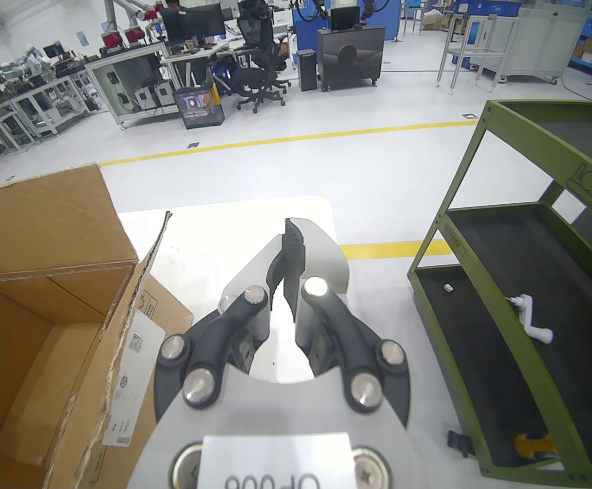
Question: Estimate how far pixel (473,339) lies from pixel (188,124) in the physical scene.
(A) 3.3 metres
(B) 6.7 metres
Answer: (A)

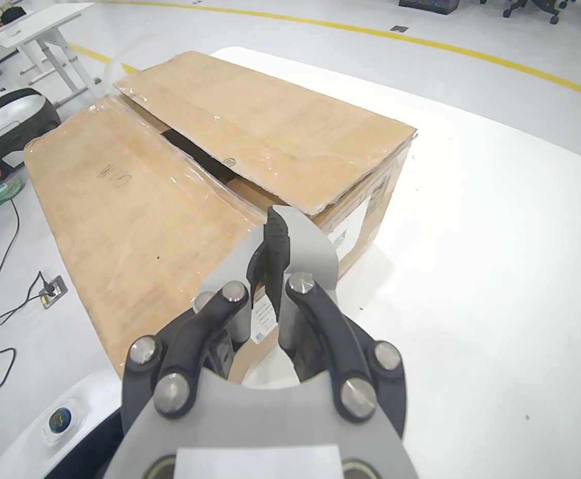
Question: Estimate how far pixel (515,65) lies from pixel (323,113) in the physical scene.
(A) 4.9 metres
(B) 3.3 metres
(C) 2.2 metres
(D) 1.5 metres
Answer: (C)

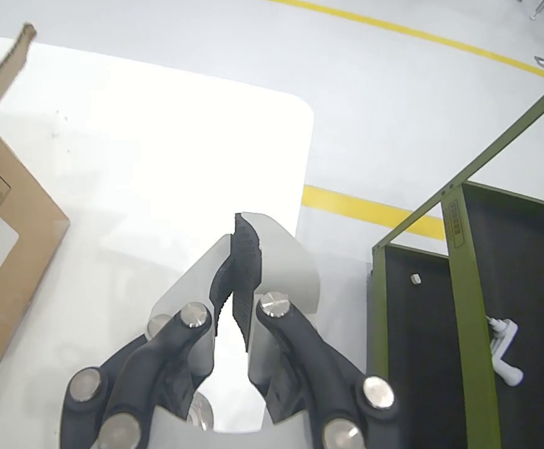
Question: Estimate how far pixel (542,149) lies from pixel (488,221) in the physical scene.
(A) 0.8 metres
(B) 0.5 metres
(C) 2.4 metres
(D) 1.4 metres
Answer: (D)

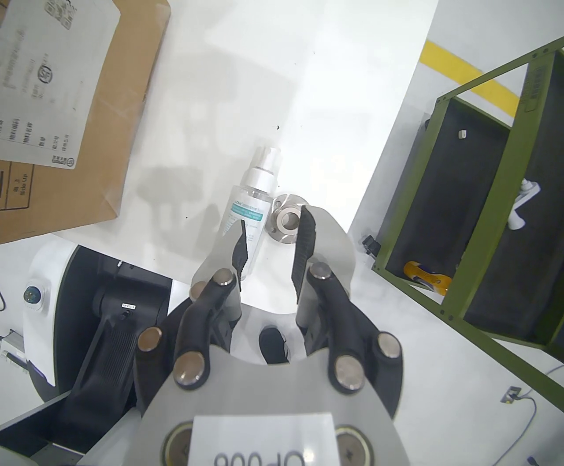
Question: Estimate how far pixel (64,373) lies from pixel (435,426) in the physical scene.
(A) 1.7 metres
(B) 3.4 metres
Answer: (A)

